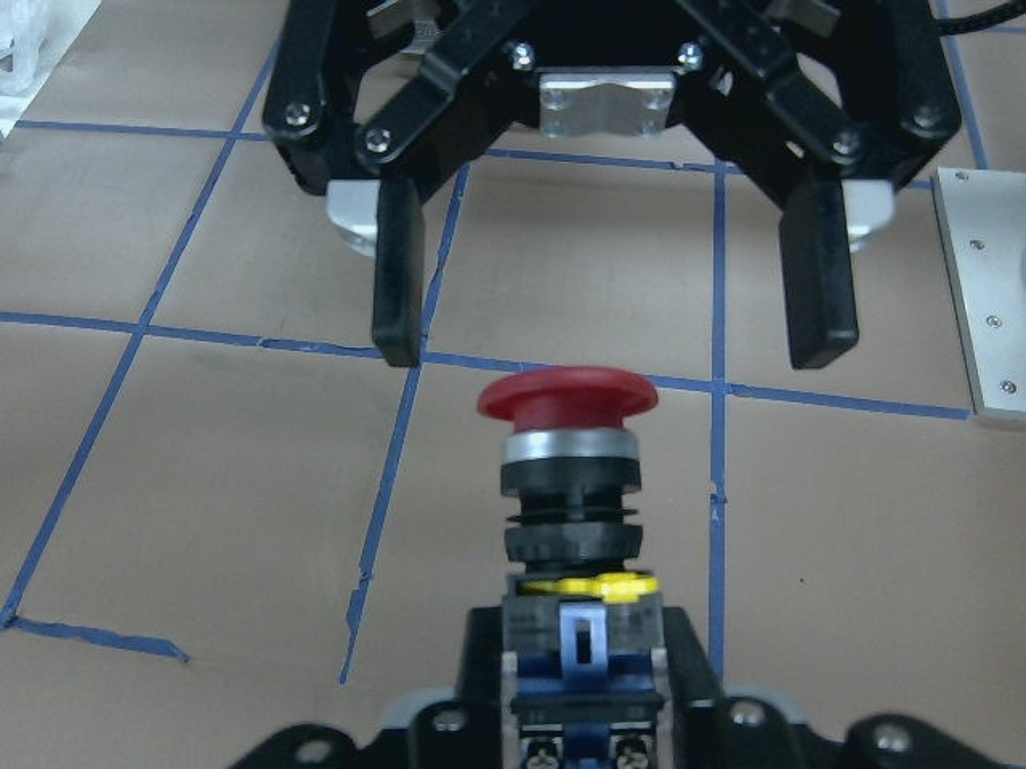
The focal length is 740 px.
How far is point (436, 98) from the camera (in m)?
0.164
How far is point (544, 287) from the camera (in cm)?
63.4
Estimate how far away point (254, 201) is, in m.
0.695
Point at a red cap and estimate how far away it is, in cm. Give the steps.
Pixel: (579, 396)
Edges: (478, 402), (655, 394)
Apparent size = √((655 - 478)² + (402 - 394)²) = 177 px
Actual size ≈ 3.6 cm
Distance from the camera = focal length × actual size / apparent size = 740 × 3.6 / 177 = 15.1 cm
